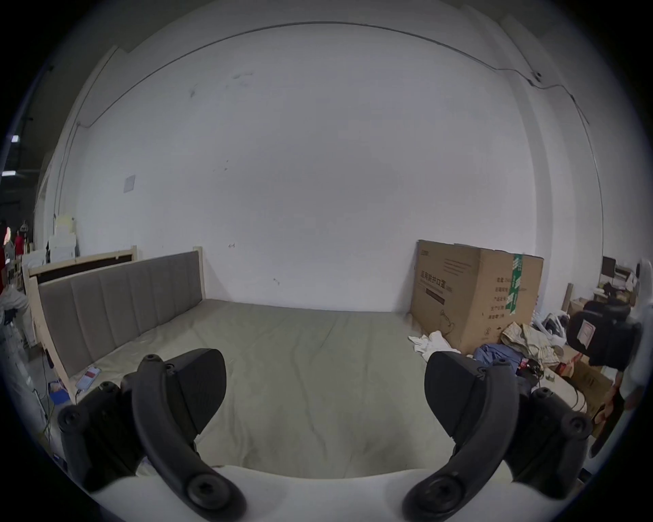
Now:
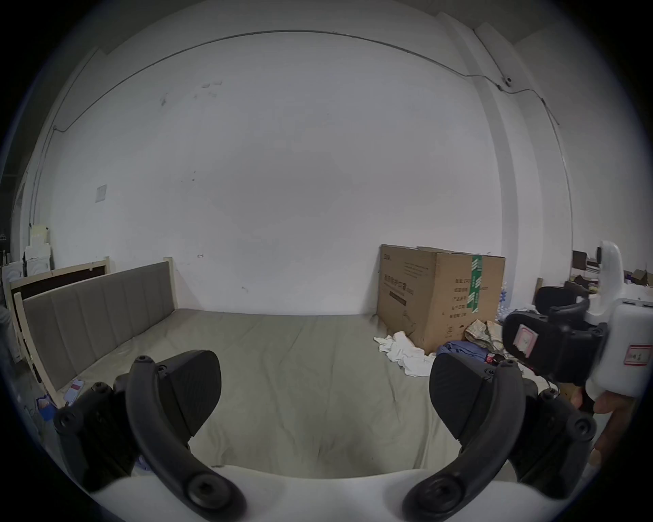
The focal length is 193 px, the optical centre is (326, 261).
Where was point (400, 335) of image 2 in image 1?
[436, 335]
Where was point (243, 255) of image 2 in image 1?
[275, 246]
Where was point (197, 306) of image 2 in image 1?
[226, 296]
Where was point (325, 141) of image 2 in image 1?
[361, 132]
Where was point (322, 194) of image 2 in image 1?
[358, 186]
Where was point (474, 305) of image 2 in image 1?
[512, 307]
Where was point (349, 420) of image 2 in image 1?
[383, 423]
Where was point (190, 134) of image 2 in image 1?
[221, 126]
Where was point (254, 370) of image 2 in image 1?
[284, 366]
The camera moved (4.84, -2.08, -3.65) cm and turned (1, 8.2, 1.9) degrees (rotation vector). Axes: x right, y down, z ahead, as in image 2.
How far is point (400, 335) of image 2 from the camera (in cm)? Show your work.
In image 1: (436, 335)
Lens distortion: too large to triangulate
Depth by eye ~ 86.0 cm
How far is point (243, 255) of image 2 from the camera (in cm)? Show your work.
In image 1: (275, 246)
Lens distortion: small
Corrected for the turn = (275, 246) rotated by (-1, -8.2, -1.9) degrees = (244, 251)
Disparity in y = 251 - 255 = -4 px, too small to triangulate
Depth by eye ~ 119.8 cm
